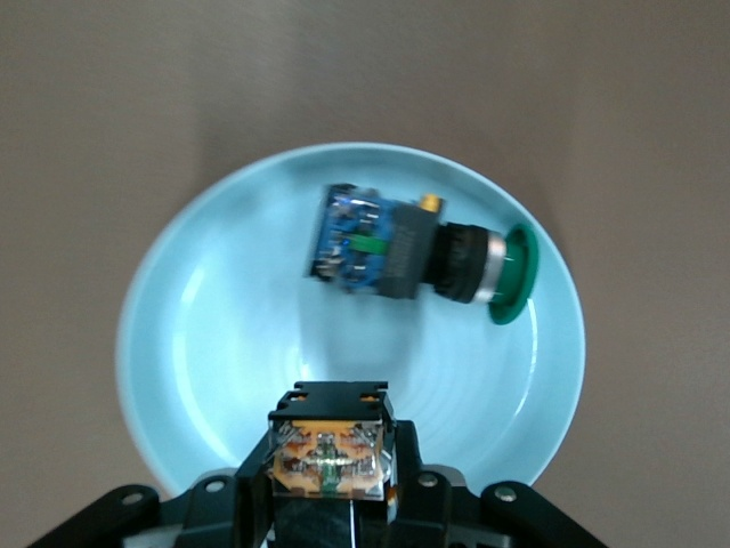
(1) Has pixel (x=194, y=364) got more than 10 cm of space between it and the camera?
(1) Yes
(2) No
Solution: 1
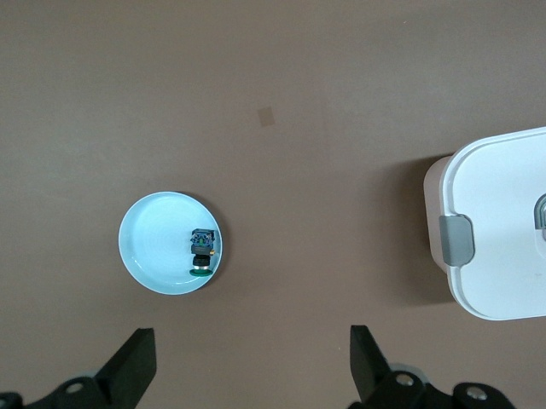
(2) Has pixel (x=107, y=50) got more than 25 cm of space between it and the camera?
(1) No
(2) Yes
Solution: 2
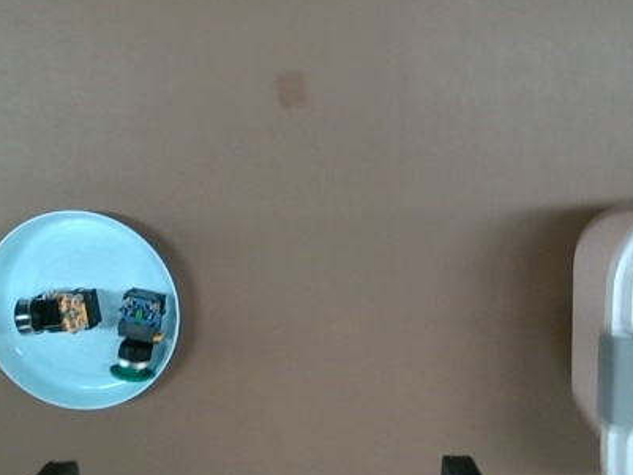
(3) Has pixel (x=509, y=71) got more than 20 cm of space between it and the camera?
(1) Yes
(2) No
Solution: 1
